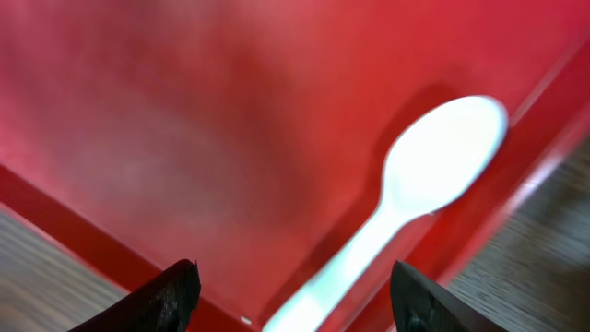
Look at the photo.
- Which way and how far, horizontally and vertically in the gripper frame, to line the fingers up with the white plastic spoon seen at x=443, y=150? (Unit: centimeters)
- Right 5.9 cm; up 2.8 cm.
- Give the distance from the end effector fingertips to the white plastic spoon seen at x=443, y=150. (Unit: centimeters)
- Around 7.5 cm.
